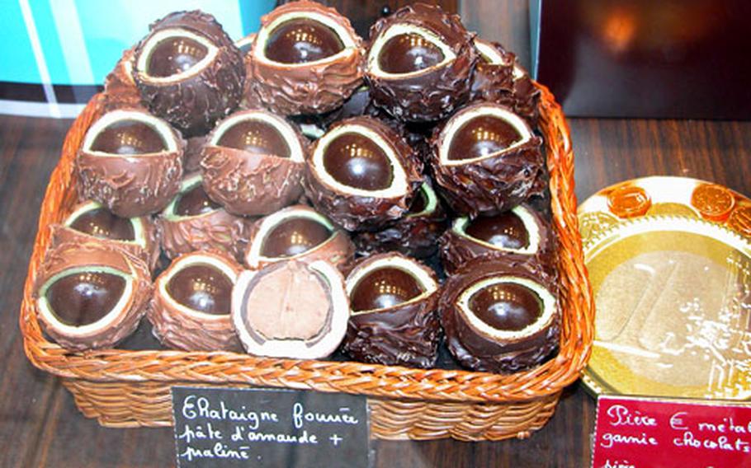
Query: How far apart are the chocolate candy at (393, 311) and the dark chocolate shell at (190, 72) in real space, point to point (m)? Leave out the unit.
Result: 0.160
Query: Between the spot at (392, 32) and the wicker basket at (384, 387), what's the distance (m)? Leave out the unit.
Result: 0.185
Query: Taking depth into account, what's the distance between the spot at (478, 170) and the spot at (361, 392) (m)? Leave out the unit.
Result: 0.125
